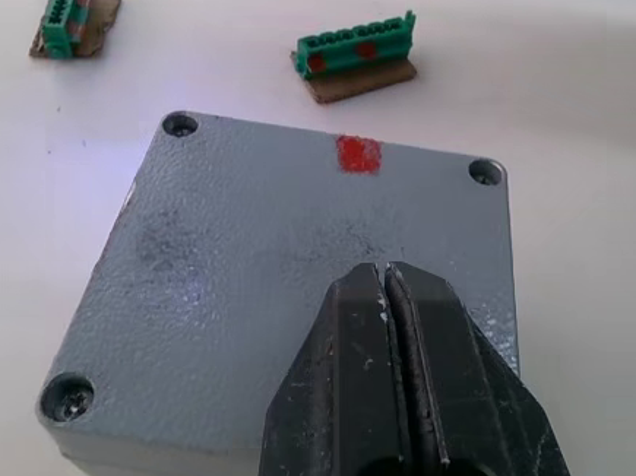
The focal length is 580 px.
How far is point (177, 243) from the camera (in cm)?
9.7
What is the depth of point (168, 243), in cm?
9.7
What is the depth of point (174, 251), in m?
0.10
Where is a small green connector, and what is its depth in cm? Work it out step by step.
Pixel: (347, 48)
Opposite edges: (294, 62), (412, 33)
Apparent size = √((412 - 294)² + (62 - 33)²) = 122 px
Real size ≈ 4.2 cm
Depth = focal length · real size / apparent size = 580 · 4.2 / 122 = 20.0 cm
